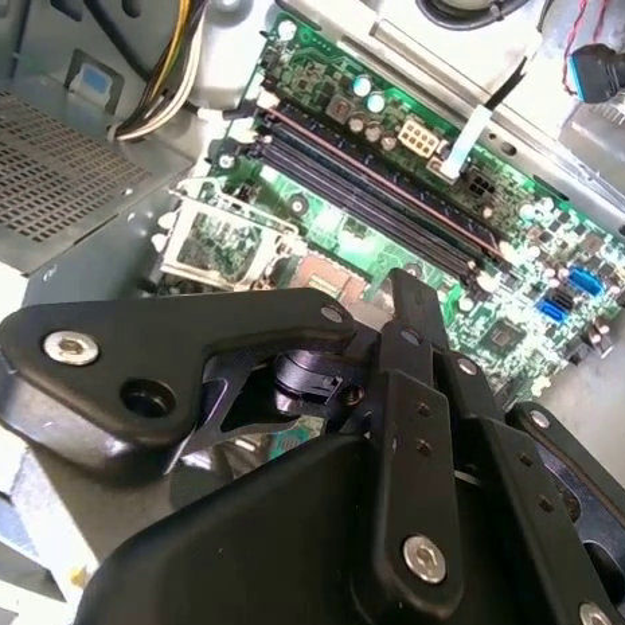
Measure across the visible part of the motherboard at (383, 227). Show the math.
Physical size: about 24.4 cm
Endpoints: (225, 141), (608, 351)
Apparent size = sqrt((608 - 225)^2 + (351 - 141)^2) = 437 px
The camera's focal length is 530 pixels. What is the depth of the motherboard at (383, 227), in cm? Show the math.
Depth = focal length * physical size / apparent size = 530 * 24.4 / 437 = 29.6 cm
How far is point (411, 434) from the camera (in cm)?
8.4
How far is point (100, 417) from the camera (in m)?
0.064
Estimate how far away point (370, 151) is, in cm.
26.7
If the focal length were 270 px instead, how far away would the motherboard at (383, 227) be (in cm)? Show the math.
Depth = focal length * physical size / apparent size = 270 * 24.4 / 437 = 15.1 cm
